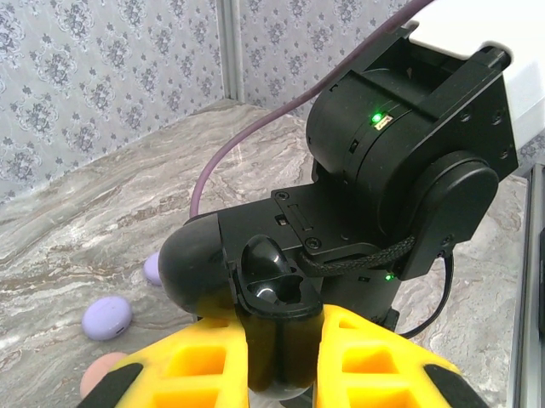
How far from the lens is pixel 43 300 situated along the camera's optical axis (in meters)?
0.387

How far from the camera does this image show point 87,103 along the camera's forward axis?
616mm

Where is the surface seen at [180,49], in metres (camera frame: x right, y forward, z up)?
(-0.218, 0.757, 0.354)

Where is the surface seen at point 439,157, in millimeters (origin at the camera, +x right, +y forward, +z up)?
(61, 125, 18)

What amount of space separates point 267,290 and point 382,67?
0.120 metres

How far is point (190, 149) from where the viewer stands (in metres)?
0.674

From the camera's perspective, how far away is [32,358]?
1.093 feet

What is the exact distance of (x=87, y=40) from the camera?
1.906 feet

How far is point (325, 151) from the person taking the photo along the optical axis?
0.160 m

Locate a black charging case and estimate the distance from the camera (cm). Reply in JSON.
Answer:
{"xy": [281, 358], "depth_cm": 7.6}

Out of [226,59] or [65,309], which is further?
[226,59]

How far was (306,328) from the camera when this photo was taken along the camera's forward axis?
0.243ft

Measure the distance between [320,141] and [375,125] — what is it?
35 millimetres

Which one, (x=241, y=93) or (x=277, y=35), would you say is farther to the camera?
(x=241, y=93)

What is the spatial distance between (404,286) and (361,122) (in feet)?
1.058

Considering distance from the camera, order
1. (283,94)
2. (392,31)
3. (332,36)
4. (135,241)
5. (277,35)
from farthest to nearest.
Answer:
(283,94) > (277,35) > (332,36) > (135,241) > (392,31)

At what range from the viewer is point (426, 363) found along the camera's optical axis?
0.203 feet

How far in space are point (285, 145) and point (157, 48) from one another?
346 mm
